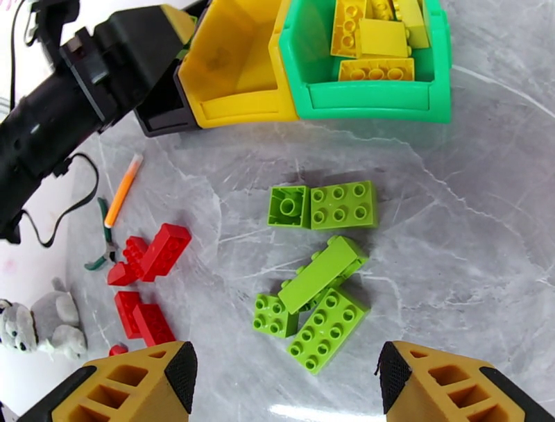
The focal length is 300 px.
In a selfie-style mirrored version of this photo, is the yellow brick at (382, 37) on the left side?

yes

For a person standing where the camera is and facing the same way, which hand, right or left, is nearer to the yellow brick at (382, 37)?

right

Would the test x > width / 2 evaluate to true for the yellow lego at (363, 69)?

yes

